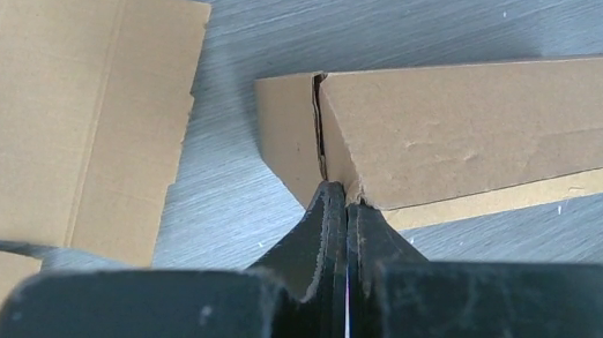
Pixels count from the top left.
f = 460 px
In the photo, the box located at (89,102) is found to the left of the gripper.
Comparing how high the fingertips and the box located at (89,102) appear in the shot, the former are lower.
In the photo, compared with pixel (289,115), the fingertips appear lower.
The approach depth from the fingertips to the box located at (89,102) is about 12.5cm.
